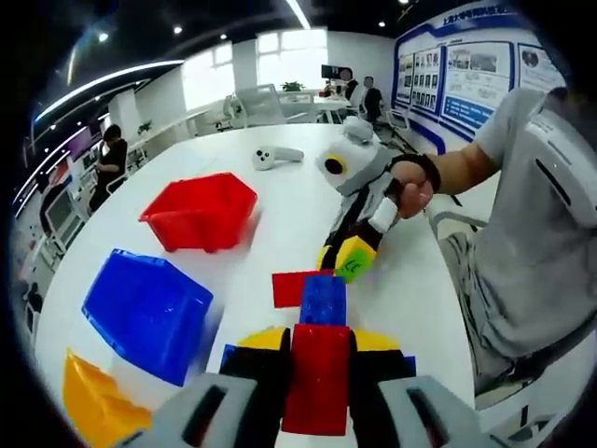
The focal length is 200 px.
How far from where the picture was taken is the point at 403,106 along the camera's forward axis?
258.0 centimetres

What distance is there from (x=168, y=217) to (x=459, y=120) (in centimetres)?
232.4

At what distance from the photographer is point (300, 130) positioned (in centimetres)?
75.3

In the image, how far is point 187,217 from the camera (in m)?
0.221

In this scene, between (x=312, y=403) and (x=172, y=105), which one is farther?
(x=172, y=105)

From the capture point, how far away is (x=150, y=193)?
443mm

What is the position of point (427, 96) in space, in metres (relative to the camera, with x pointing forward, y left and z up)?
(1.752, -1.533, 1.949)

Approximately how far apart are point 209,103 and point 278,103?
3931 mm

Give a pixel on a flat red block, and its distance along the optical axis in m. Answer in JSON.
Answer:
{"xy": [290, 287], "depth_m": 0.175}

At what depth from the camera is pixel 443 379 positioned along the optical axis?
139mm

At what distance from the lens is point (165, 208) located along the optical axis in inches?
10.83

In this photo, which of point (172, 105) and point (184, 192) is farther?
point (172, 105)

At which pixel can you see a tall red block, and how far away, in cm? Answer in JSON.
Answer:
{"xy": [318, 377], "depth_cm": 8.3}

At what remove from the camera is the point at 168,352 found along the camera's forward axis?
12.7 centimetres

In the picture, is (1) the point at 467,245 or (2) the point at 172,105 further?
(2) the point at 172,105

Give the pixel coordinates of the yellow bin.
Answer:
[93, 405]

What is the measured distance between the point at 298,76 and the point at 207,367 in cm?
486.3

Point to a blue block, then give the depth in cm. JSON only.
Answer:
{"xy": [323, 298], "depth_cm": 13.8}

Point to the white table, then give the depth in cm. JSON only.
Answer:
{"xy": [280, 201], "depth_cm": 36.2}

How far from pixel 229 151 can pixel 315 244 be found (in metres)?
0.544

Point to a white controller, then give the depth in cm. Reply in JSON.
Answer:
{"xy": [275, 156], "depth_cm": 45.6}

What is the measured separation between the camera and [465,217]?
453 millimetres

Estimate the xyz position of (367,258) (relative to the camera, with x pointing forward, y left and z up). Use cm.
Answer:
(16.5, -4.6, -1.4)
